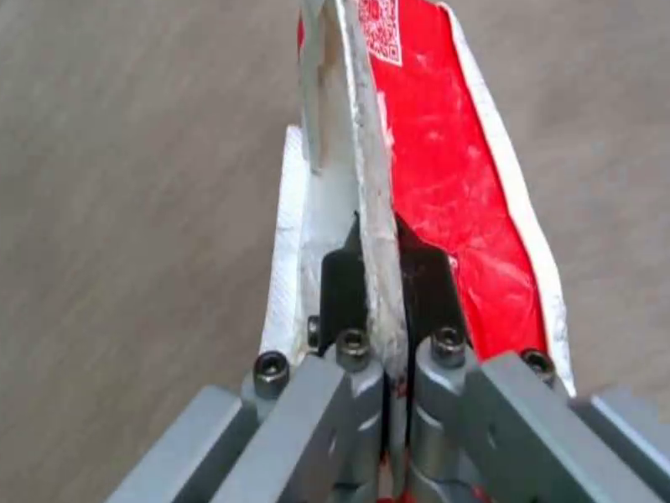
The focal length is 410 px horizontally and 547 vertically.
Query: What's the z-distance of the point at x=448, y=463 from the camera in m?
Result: 0.09
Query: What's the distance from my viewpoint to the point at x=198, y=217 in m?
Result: 0.20
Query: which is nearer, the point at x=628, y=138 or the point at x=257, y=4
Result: point at x=257, y=4
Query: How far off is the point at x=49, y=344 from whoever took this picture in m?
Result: 0.16
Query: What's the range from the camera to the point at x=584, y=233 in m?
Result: 0.26
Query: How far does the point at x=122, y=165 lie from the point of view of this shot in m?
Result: 0.20
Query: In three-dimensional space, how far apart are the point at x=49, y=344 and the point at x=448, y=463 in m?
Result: 0.15
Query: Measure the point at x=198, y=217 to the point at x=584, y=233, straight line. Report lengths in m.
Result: 0.24
